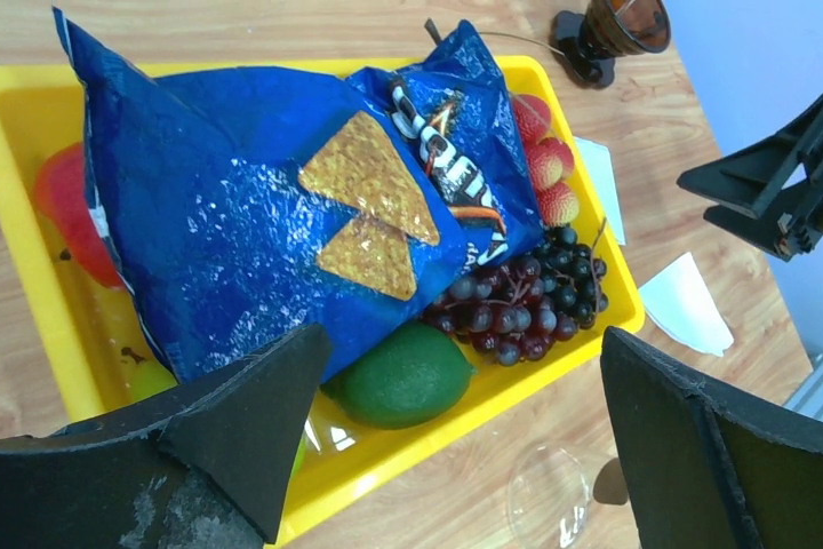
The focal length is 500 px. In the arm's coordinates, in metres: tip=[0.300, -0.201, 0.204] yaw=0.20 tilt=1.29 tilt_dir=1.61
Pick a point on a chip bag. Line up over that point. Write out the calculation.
Chip bag: at (231, 216)
Spot straight below the gripper: (300, 400)
Error right in the picture ≈ -0.064 m
Error up in the picture ≈ 0.055 m
Picture right, in the arm's axes = (cos(yaw), sin(yaw)) = (cos(0.20), sin(0.20)) = (0.980, 0.199)
Picture up, in the arm's axes = (-sin(yaw), cos(yaw)) = (-0.199, 0.980)
Move = error right × picture right + error up × picture up = -0.064 × (0.980, 0.199) + 0.055 × (-0.199, 0.980) = (-0.074, 0.041) m
New position = tip + move = (0.300, -0.201) + (-0.074, 0.041) = (0.226, -0.160) m
Distance to move = √((-0.074)² + 0.041²) = 0.085 m
Already lined up (within 0.02 m)? 0.085 ≥ 0.02, so no
